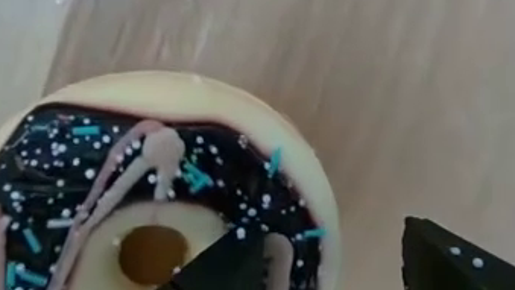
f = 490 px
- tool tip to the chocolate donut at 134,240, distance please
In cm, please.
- Approximately 4.1 cm.
